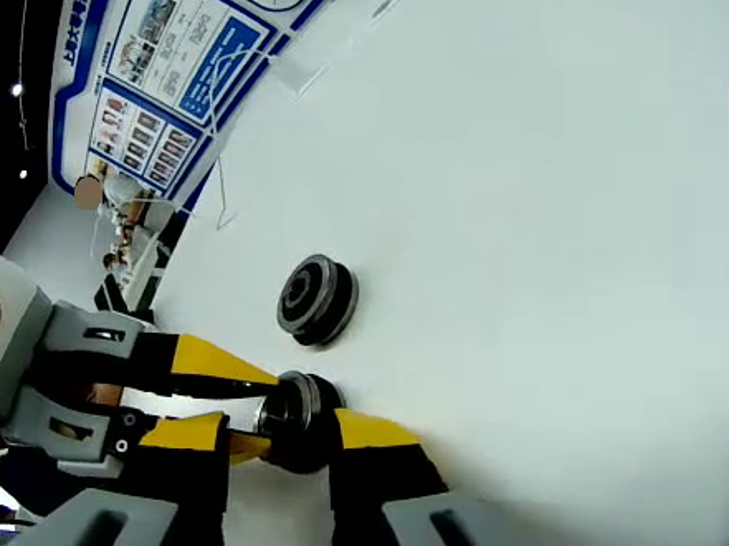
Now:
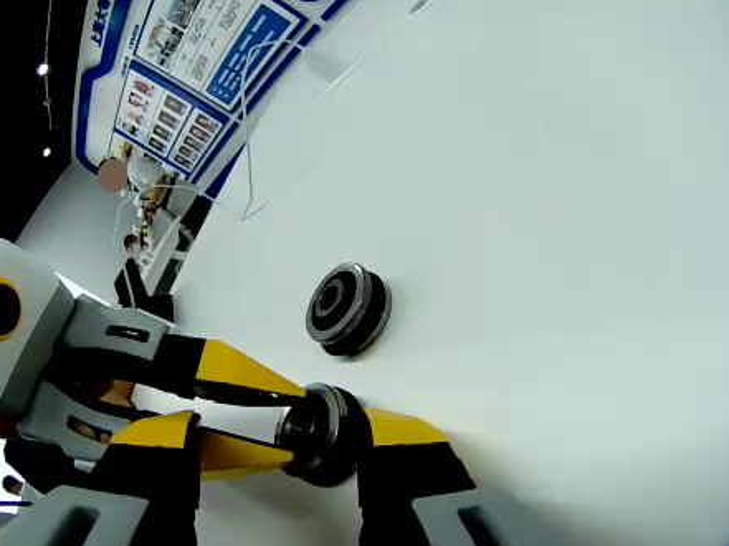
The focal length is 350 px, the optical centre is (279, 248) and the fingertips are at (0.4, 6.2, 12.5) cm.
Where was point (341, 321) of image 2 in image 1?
[309, 311]
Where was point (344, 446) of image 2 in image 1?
[317, 435]
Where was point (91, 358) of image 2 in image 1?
[70, 361]
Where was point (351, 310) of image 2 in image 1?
[318, 299]
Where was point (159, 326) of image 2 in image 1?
[134, 325]
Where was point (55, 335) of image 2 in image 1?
[35, 339]
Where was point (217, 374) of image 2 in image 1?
[191, 367]
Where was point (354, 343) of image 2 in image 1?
[323, 331]
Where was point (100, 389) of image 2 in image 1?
[79, 391]
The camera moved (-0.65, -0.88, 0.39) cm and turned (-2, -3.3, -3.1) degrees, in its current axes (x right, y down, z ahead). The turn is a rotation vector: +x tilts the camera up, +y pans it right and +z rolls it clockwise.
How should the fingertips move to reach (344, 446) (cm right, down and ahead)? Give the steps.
Match in image 1: (317, 435)
Lens distortion: too large to triangulate
Depth by eye ≈ 11.1 cm
Right of the camera ≈ 2.4 cm
Down from the camera ≈ 7.2 cm
Offset = (right, down, depth) − fingertips = (2.4, 7.2, 11.1) − (0.4, 6.2, 12.5) = (2.0, 1.0, -1.4) cm
Would closing now pinch that exact spot? maybe
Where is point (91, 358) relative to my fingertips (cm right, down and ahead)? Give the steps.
Match in image 1: (70, 361)
Lens distortion: large, but it mostly cancels out here
Corrected for the turn = (70, 361) rotated by (2, 3.3, 3.1) degrees = (93, 334)
Shift in y = 334 − 358 = -24 px
Pixels from centre = 334 − 248 = 86 px
Depth = (focal length × move down − pixels from centre × move ahead) / shift = (350 × (-0.88) − 86 × 0.39) / (-24) = (-308 − 33.54) / (-24) = -341.54 / (-24) = 14.2 cm
Right of the camera ≈ -8.8 cm
Down from the camera ≈ 5.1 cm
Offset = (right, down, depth) − fingertips = (-8.8, 5.1, 14.2) − (0.4, 6.2, 12.5) = (-9.2, -1.1, 1.7) cm
Would closing now pinch that exact spot? no
